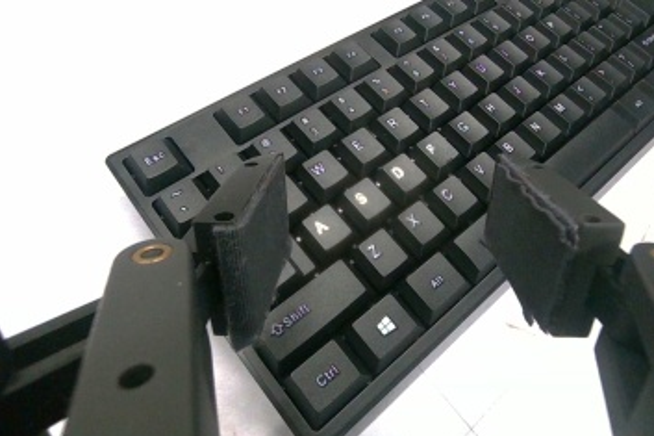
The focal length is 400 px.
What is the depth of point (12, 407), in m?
0.059
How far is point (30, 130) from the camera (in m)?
0.167
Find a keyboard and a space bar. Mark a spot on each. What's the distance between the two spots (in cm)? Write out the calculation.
Keyboard: at (556, 82), depth ≈ 18.6 cm
Space bar: at (582, 154), depth ≈ 17.2 cm
Gap in the image plane ≈ 3.6 cm
Depth gap = 18.6 - 17.2 = 1.4 cm
Straight-line distance = sqrt(gap in the image plane^2 + depth gap^2) = sqrt(3.6^2 + 1.4^2) = 3.9 cm
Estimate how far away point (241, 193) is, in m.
0.088
